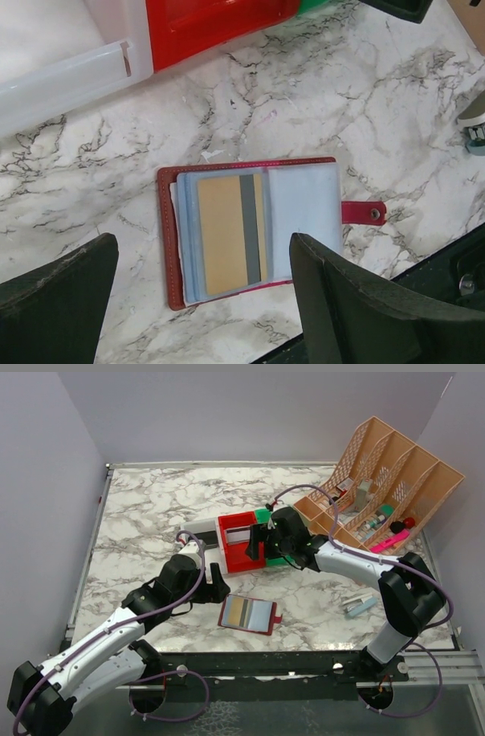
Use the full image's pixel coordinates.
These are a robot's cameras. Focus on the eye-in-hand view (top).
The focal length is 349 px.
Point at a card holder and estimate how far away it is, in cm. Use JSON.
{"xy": [247, 229], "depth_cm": 26.8}
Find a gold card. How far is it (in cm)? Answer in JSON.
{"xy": [227, 233], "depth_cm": 26.0}
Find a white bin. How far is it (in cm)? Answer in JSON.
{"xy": [23, 80], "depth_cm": 16.6}
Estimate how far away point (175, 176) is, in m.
0.25
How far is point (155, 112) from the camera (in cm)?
24.4
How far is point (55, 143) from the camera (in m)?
0.22
